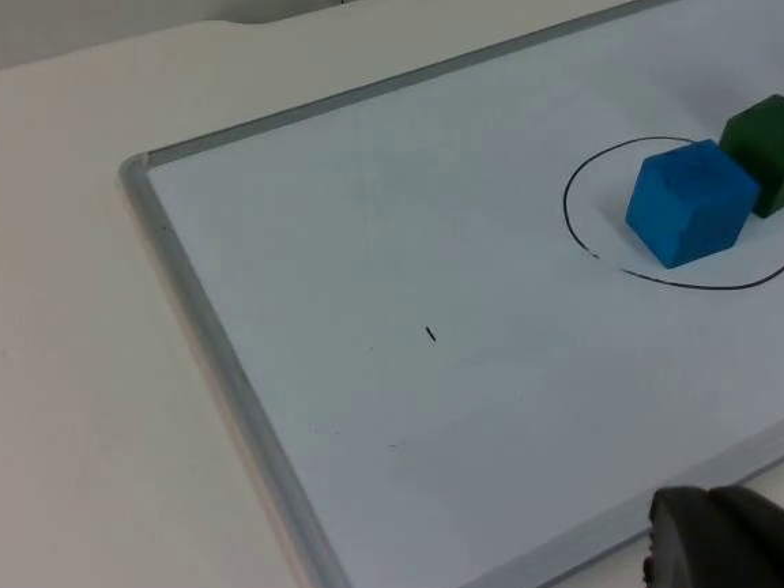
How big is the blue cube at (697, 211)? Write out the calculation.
Real span: about 7.8 cm
Edge pixels: (646, 160), (732, 246)
Span in pixels = sqrt((732 - 646)^2 + (246 - 160)^2) = 122 px
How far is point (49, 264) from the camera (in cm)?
53.2
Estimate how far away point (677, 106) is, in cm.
62.1
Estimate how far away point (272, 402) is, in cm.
45.8
